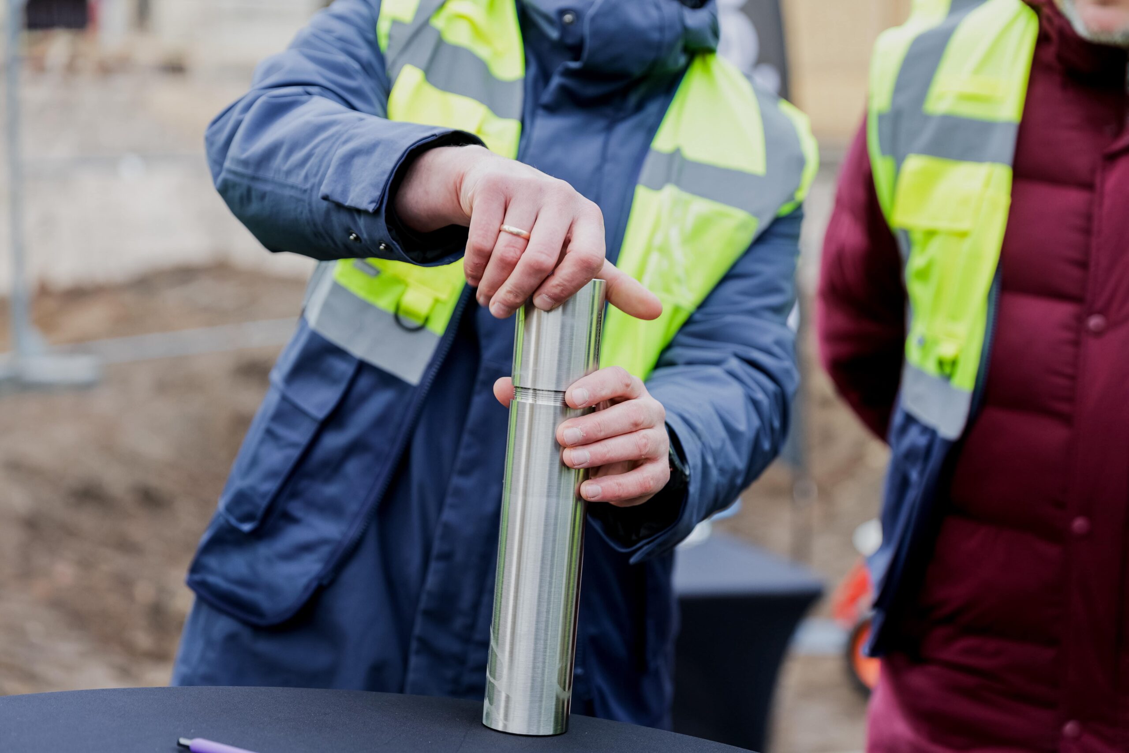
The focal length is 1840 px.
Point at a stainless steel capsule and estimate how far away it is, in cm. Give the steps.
Position in the image: (540, 524)
Opposite edges: (523, 734), (563, 304)
Size in pixels = √((563 − 523)² + (734 − 304)²) = 432 px
Actual size ≈ 31.0 cm
Depth = focal length × actual size / size in pixels = 1840 × 31.0 / 432 = 132.0 cm
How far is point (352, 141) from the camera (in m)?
1.44
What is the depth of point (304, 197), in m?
1.48
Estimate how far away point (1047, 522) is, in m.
1.89
